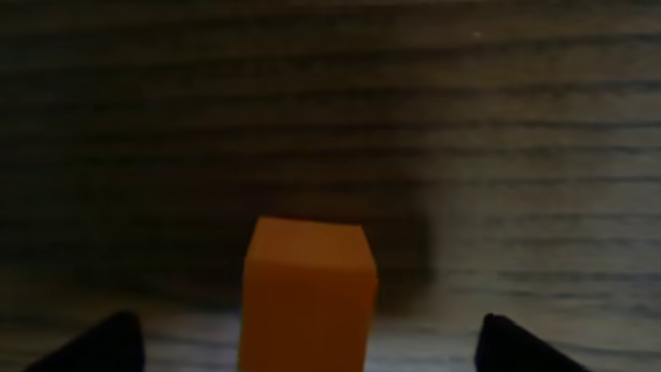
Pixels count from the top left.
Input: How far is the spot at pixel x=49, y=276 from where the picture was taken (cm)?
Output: About 11.1 cm.
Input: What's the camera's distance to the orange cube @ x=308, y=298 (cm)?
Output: That's 8.7 cm.
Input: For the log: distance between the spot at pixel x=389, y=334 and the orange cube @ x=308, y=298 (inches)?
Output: Roughly 1.7 in.
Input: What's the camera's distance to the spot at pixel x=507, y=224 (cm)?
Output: The spot at pixel x=507, y=224 sits about 11.8 cm away.
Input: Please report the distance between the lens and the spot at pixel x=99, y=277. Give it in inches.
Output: Roughly 4.4 in from the viewpoint.
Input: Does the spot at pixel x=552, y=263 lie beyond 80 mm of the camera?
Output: yes
